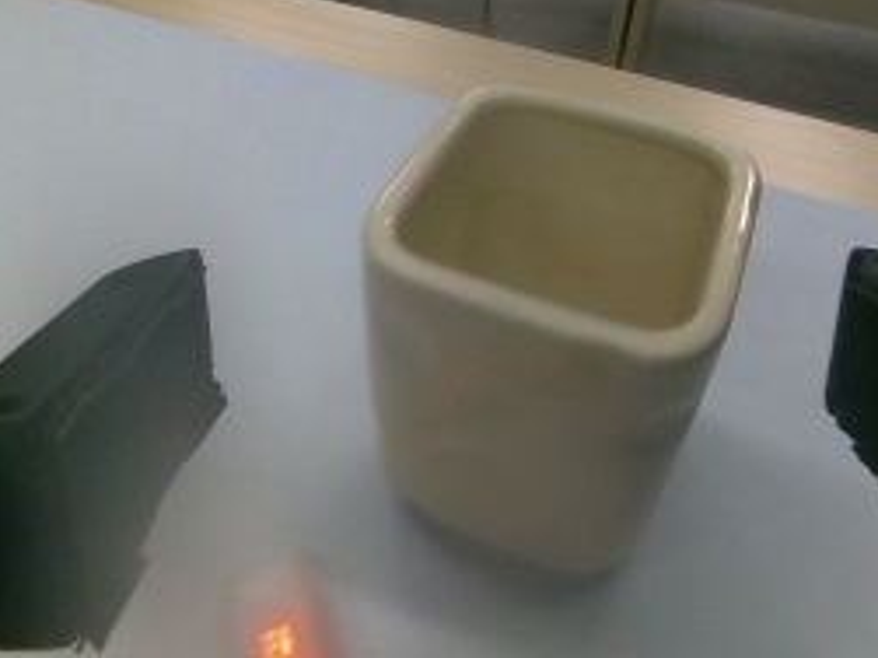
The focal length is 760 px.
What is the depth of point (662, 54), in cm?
170.7
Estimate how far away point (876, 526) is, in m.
0.233
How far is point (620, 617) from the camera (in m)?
0.212
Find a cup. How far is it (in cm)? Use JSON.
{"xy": [554, 327], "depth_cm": 14.8}
